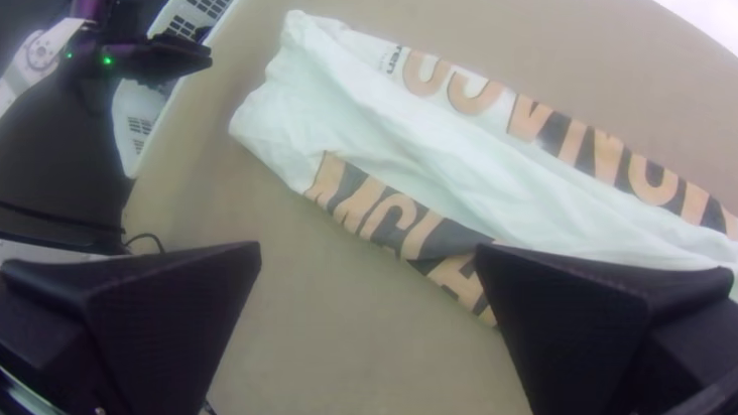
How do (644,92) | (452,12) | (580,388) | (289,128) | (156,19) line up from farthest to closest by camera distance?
1. (156,19)
2. (289,128)
3. (452,12)
4. (644,92)
5. (580,388)

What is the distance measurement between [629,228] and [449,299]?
0.165 meters

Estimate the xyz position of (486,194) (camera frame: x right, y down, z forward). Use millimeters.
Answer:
(92, -9, 262)

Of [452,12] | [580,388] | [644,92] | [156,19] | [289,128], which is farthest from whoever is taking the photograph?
[156,19]

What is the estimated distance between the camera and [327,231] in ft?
1.201

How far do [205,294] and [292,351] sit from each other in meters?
0.330

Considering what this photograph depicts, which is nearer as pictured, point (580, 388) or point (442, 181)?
point (580, 388)

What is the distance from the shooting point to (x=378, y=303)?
329mm

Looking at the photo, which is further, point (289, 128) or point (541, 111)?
point (289, 128)

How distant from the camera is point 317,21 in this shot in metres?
0.401

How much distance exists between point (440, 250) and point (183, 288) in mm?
250

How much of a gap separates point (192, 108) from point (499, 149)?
20.04 inches

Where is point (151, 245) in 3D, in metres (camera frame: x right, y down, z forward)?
(-0.392, 0.080, 0.539)

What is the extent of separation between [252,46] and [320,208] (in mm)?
299

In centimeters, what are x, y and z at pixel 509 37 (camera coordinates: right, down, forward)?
(14.3, -16.7, 29.7)

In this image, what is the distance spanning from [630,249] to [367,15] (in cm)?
38.1

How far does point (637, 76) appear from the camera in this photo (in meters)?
0.233

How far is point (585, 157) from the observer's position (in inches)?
9.47

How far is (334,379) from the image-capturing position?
34.1cm

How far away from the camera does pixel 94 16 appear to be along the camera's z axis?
267mm

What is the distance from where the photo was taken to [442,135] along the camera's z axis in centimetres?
28.8

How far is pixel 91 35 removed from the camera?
10.88 inches

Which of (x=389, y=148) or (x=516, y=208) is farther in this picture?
(x=389, y=148)
